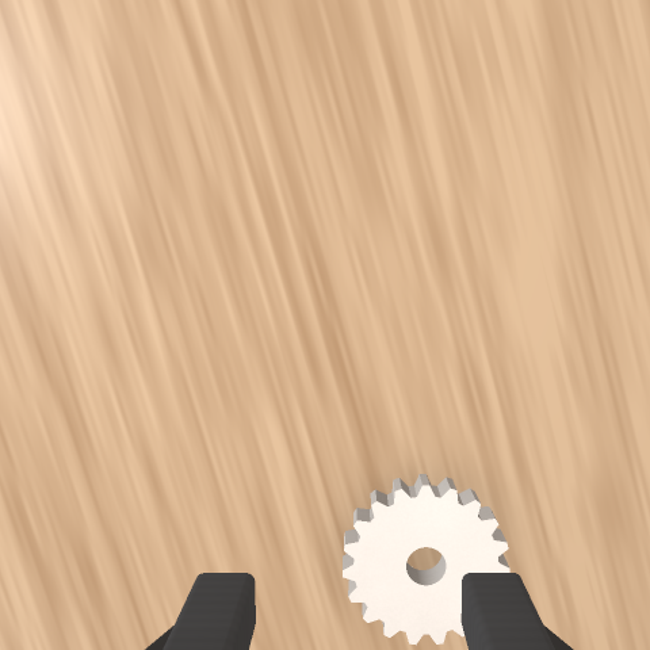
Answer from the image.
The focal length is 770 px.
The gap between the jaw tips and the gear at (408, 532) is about 112 mm.
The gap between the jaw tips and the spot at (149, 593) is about 148 mm.
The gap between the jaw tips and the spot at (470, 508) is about 115 mm.
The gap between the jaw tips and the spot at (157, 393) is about 135 mm.
